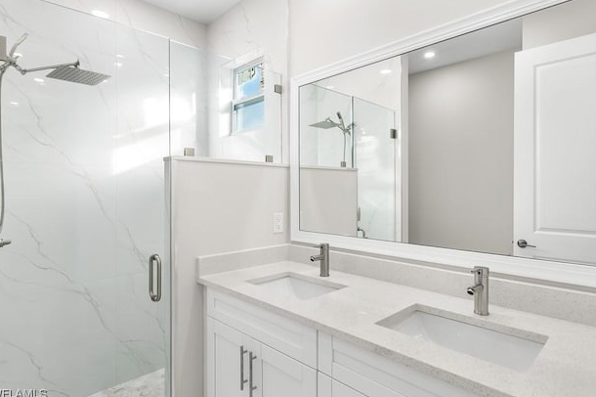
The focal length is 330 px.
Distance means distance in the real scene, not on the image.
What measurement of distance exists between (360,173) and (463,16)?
78 centimetres

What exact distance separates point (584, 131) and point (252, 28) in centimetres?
211

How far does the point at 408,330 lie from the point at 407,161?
71 cm

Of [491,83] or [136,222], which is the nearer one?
[491,83]

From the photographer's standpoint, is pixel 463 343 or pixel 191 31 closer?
pixel 463 343

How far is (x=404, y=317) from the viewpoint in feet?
3.84

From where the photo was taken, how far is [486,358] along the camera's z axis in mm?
1055

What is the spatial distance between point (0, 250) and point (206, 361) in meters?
1.05

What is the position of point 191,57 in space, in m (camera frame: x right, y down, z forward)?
(-0.57, -0.76, 1.77)

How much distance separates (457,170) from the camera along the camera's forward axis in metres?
1.34

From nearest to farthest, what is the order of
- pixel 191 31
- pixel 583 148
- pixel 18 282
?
pixel 583 148
pixel 18 282
pixel 191 31

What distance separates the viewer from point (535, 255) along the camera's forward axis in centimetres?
116

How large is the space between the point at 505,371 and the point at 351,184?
3.66ft

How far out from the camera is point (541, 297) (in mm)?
1116

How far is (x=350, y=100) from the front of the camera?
5.71 ft

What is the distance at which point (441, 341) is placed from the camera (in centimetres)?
116

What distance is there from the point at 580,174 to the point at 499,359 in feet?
2.08

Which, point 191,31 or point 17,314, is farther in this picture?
point 191,31

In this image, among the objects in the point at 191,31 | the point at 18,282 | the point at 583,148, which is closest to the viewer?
the point at 583,148

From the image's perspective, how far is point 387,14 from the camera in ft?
5.21

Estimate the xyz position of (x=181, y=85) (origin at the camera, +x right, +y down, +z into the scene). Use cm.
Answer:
(-63, -61, 177)

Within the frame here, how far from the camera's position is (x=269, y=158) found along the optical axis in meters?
2.00

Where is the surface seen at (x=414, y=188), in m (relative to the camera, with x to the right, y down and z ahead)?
(0.52, -0.05, 1.48)
